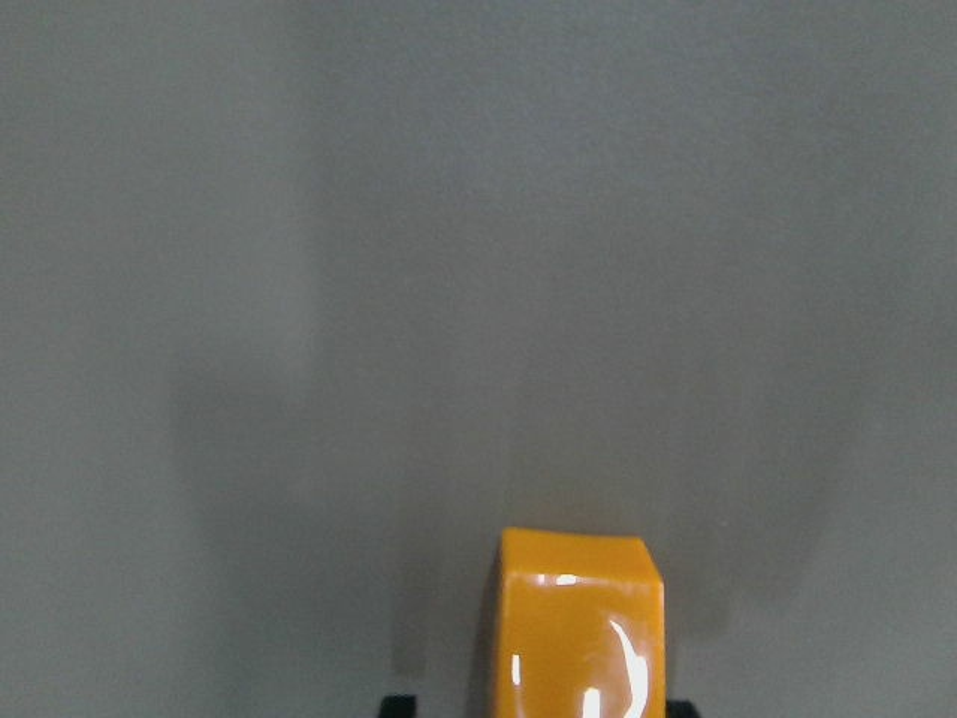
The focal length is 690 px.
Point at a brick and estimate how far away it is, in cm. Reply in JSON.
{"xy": [582, 630], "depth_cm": 13.1}
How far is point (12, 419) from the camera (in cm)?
15.0
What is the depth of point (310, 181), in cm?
14.0
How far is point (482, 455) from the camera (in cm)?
15.0
